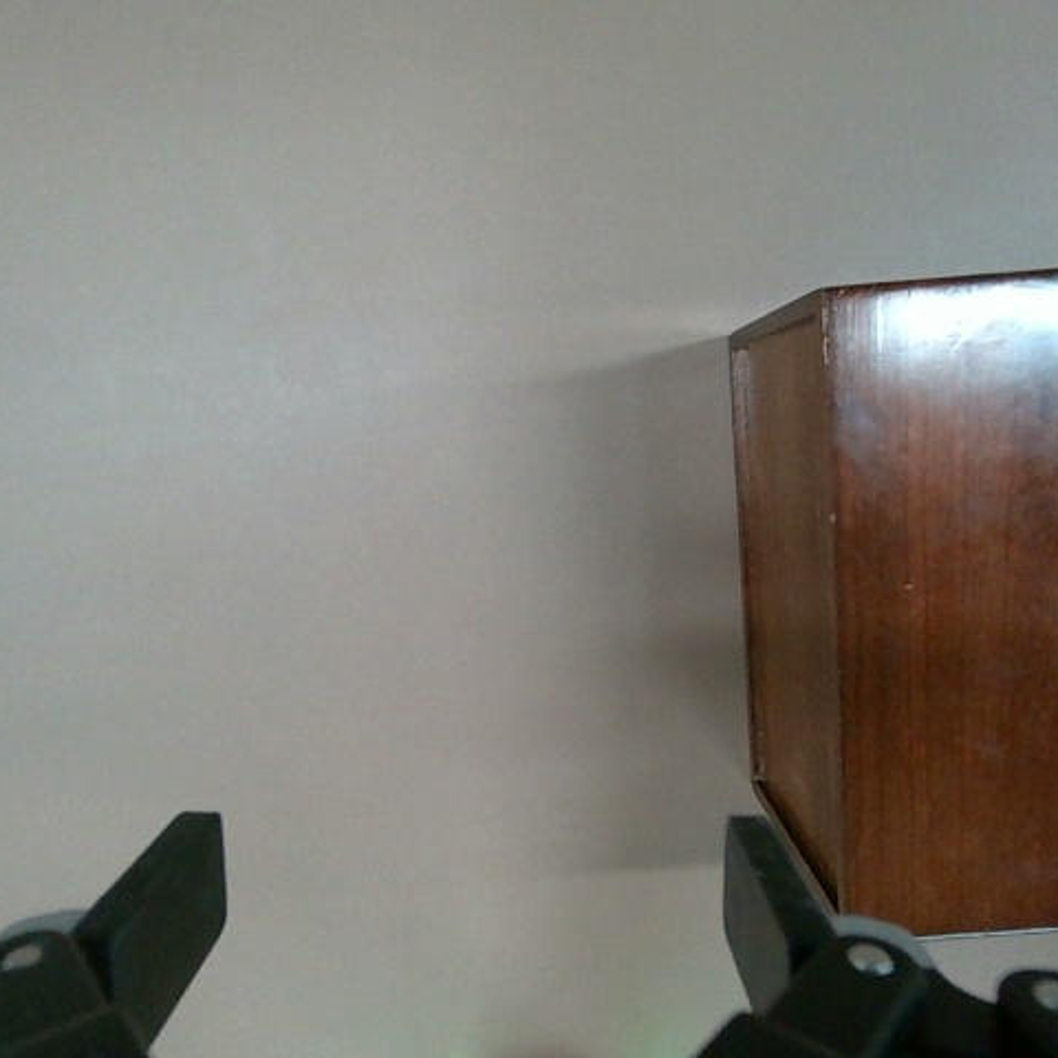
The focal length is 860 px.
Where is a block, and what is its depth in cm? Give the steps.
Location: (984, 479)
Opposite edges: (976, 279), (1010, 926)
Apparent size = sqrt((1010 - 976)**2 + (926 - 279)**2) = 648 px
Physical size ~ 33.6 cm
Depth = focal length * physical size / apparent size = 860 * 33.6 / 648 = 44.6 cm
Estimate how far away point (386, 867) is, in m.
0.673
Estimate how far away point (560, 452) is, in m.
0.633
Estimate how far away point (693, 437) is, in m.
0.630
